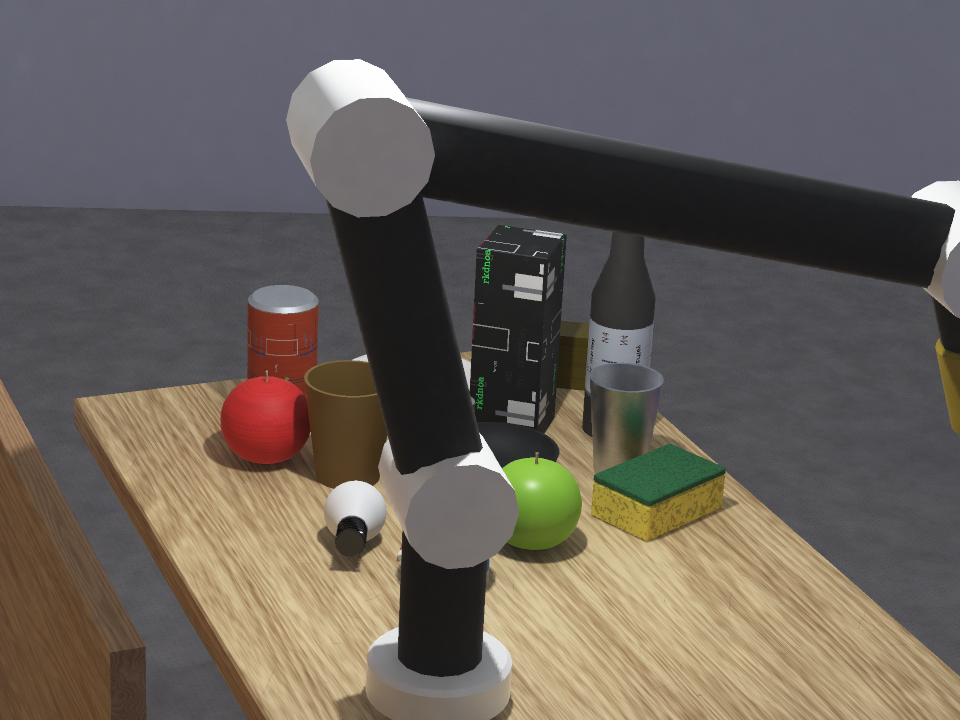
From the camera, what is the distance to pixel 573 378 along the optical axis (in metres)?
2.254

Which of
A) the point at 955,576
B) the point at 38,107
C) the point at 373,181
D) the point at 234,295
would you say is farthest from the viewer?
the point at 38,107

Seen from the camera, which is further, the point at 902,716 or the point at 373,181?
the point at 902,716

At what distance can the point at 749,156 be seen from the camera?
4584 mm

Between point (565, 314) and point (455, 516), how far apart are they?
99.93 inches

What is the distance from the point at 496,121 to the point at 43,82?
119.71 inches

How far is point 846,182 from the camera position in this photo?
4619 mm

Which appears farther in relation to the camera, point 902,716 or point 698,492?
point 698,492

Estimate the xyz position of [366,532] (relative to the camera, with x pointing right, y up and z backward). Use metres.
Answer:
(-0.095, -0.144, -1.895)

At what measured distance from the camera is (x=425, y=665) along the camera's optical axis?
1673 millimetres

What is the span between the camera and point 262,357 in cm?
211.6

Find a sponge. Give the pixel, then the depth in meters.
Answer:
[657, 491], 1.964 meters

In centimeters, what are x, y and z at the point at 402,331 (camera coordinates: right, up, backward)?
(-5.3, 2.0, -155.7)

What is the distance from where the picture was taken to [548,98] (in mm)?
4510

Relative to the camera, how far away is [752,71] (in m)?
4.514

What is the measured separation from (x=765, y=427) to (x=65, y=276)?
134.6cm

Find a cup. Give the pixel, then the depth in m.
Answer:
(623, 411), 2.034 m

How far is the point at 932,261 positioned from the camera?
1661 mm

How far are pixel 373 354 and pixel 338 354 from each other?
2.340 m
